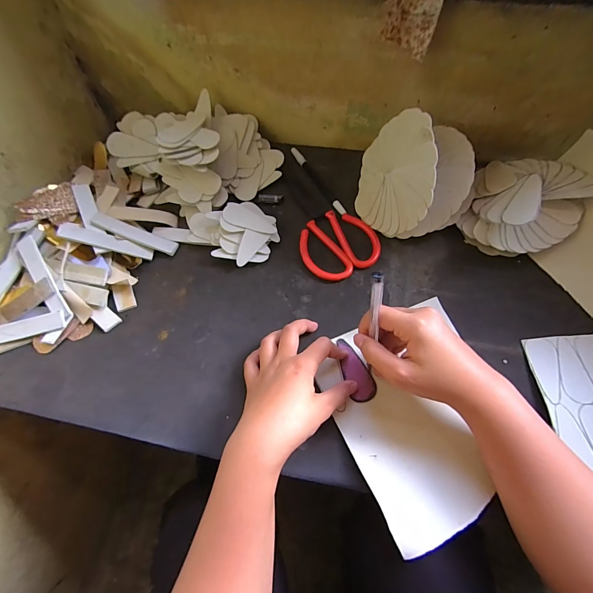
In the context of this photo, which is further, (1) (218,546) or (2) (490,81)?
(2) (490,81)

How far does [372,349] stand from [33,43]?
545 mm

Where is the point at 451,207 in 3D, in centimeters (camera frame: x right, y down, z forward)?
(18.1, -10.5, 37.5)

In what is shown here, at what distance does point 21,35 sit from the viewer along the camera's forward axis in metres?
0.38

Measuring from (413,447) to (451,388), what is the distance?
0.08 meters

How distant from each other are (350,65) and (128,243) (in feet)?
1.17

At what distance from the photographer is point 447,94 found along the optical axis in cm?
40.7

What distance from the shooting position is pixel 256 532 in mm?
246

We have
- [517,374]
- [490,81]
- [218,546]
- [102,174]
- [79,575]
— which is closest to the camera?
[218,546]

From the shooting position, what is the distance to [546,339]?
0.35 meters

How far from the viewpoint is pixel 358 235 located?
424 mm

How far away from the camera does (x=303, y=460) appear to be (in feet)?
1.03

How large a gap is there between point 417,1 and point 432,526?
50.5 centimetres

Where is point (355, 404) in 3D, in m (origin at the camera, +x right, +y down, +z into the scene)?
(0.062, 0.113, 0.334)

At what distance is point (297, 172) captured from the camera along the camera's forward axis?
0.48 meters

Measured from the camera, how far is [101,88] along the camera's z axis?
0.49 m

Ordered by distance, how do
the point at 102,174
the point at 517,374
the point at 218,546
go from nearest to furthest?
the point at 218,546 < the point at 517,374 < the point at 102,174

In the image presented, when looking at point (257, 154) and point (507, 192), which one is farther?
point (257, 154)

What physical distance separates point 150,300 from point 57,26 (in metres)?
0.39

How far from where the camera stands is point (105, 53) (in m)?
0.44

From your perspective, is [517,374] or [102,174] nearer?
[517,374]

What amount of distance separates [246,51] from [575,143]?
43.7cm

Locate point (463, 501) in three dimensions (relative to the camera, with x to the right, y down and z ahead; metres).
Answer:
(0.148, 0.181, 0.283)
